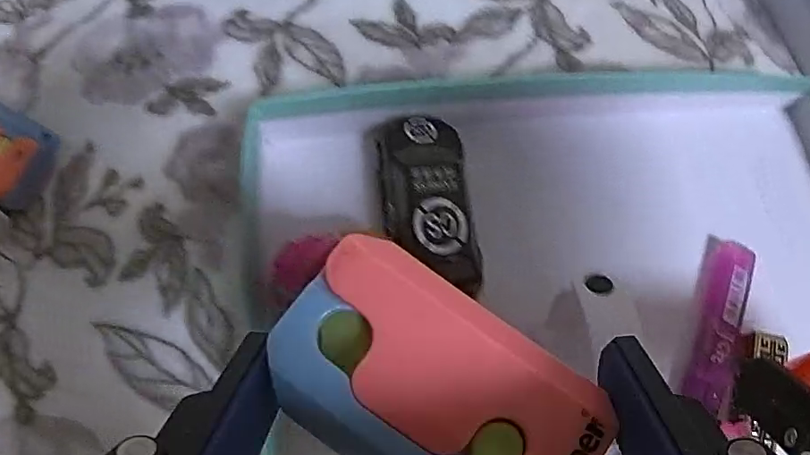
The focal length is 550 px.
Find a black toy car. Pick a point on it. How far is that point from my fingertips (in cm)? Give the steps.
Where the fingertips would meet: pixel (434, 337), depth ≈ 13.1 cm
Black toy car: pixel (417, 151), depth ≈ 20.2 cm
Ahead = object depth − fingertip depth = 20.2 − 13.1 = 7.1 cm
Right of the fingertips ≈ -0.6 cm
Down from the fingertips ≈ -5.0 cm
Straight-line distance = √(ahead² + right² + down²) = √(7.1² + (-0.6)² + (-5.0)²) = 8.7 cm
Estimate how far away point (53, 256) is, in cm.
18.6
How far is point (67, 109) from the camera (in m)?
0.210
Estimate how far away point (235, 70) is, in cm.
22.9
